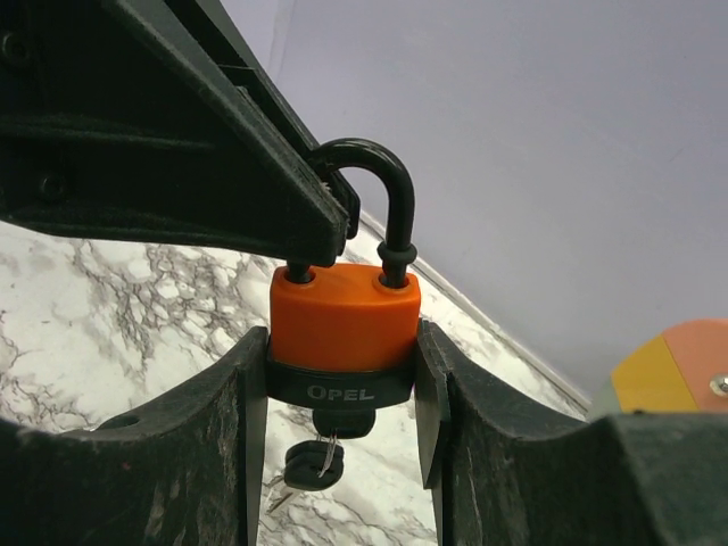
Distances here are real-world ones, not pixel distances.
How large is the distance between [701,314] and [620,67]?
1.010ft

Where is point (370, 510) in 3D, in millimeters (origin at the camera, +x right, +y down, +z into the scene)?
(4, 214, 406)

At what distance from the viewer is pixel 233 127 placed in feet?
0.327

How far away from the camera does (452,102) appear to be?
2.078 feet

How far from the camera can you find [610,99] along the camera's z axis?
519 mm

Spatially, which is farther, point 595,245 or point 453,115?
point 453,115

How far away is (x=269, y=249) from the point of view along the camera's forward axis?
0.375 feet

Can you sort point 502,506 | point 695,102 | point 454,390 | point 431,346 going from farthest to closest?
point 695,102 > point 431,346 > point 454,390 > point 502,506

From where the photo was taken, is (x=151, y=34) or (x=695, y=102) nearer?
(x=151, y=34)

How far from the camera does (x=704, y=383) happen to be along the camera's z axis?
41.8cm

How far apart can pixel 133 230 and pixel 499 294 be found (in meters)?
0.630

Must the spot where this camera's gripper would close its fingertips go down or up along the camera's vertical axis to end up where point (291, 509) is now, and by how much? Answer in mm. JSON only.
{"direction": "down", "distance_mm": 182}

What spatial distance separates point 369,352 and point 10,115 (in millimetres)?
103

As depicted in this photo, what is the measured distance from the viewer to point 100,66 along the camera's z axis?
9.5 cm

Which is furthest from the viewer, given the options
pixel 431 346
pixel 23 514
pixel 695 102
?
pixel 695 102

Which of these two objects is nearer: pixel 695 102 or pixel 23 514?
pixel 23 514

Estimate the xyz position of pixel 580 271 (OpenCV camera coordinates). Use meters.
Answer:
(0.290, -0.005, 0.602)

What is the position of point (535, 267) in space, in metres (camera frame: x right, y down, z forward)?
(0.242, -0.010, 0.639)

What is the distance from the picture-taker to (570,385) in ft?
2.137

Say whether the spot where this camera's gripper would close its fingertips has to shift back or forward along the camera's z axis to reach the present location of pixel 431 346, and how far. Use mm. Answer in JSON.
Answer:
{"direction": "back", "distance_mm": 31}

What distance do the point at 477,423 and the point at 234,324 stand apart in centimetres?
46.0

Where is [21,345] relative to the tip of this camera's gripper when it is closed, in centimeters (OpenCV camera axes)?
(-30.0, 4.4, 24.3)

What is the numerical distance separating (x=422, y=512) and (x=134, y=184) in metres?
0.414

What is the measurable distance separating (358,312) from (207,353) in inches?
14.91

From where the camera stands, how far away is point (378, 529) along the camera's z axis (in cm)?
39.6

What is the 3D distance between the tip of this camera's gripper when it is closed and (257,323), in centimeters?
38.5

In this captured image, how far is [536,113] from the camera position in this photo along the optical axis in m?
0.572
